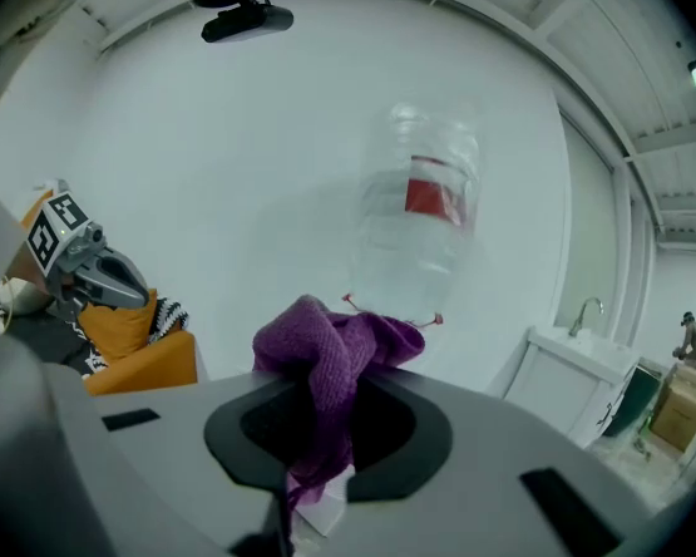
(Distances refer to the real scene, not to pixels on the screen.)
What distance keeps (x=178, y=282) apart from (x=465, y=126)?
1.31m

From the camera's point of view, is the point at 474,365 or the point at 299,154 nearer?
the point at 299,154

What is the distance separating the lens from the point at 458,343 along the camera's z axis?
0.69 metres

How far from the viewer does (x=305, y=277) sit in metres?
0.63

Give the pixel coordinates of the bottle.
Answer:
(419, 218)

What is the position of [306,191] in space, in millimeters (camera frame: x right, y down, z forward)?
(-135, -288, 578)

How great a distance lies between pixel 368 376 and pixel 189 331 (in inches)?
35.03

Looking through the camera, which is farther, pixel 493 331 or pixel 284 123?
pixel 493 331

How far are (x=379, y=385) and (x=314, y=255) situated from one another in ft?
1.85

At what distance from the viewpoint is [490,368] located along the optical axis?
29.23 inches

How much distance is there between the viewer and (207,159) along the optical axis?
529mm

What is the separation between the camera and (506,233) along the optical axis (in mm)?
634

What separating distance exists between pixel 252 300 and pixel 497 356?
1.08 m

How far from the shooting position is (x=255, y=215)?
1.902 ft

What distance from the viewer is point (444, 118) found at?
0.55 metres

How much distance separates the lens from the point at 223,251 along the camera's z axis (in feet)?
1.95

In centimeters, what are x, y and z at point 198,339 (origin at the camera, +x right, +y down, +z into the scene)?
(-62.0, 26.4, 64.8)

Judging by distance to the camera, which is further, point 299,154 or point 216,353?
point 216,353
